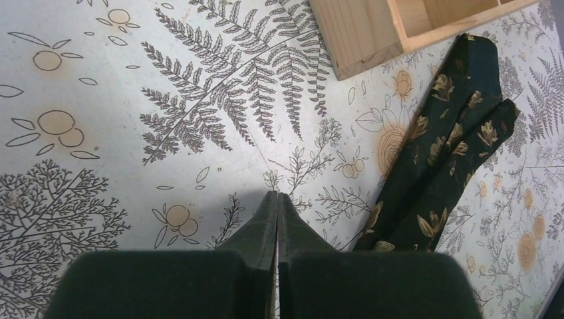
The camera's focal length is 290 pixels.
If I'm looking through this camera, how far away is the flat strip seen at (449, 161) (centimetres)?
21 cm.
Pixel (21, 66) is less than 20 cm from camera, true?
Yep.
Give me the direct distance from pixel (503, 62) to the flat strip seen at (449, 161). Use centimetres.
17 cm.
